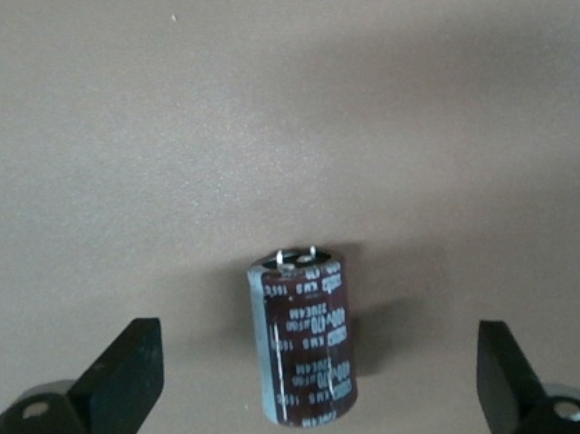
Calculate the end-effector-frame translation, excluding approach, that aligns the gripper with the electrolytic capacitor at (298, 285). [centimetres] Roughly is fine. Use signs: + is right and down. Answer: -1, -2
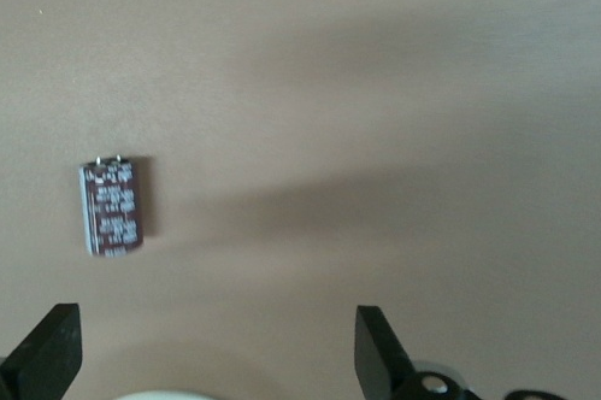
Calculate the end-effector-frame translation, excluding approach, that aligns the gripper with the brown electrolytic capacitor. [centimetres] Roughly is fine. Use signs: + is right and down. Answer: -6, -4
